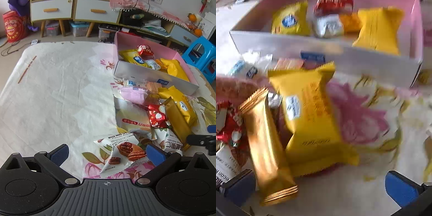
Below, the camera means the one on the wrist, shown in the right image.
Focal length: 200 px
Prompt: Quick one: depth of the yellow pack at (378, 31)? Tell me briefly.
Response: The yellow pack at (378, 31) appears at a camera distance of 23.3cm.

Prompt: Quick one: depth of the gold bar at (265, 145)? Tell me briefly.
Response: The gold bar at (265, 145) appears at a camera distance of 16.7cm.

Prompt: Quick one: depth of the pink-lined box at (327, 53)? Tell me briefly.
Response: The pink-lined box at (327, 53) appears at a camera distance of 23.4cm.

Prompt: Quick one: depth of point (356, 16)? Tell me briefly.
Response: Point (356, 16) appears at a camera distance of 29.8cm.

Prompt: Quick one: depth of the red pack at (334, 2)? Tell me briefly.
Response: The red pack at (334, 2) appears at a camera distance of 30.9cm.

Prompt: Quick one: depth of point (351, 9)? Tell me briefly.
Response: Point (351, 9) appears at a camera distance of 31.9cm.

